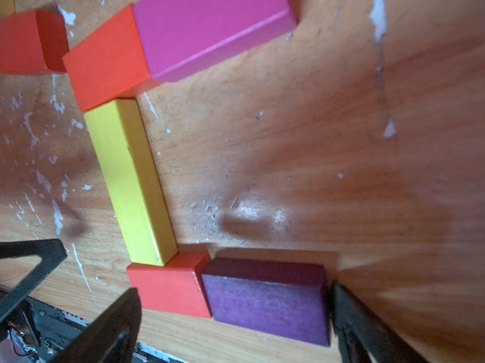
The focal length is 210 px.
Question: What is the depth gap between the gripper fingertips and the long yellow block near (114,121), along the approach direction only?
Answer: 48 millimeters ahead.

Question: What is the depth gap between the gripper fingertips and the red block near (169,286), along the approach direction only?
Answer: 21 millimeters ahead.

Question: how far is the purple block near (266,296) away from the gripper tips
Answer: Approximately 13 millimeters.

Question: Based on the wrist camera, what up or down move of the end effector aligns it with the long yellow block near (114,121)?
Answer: Approximately 63 millimeters up.

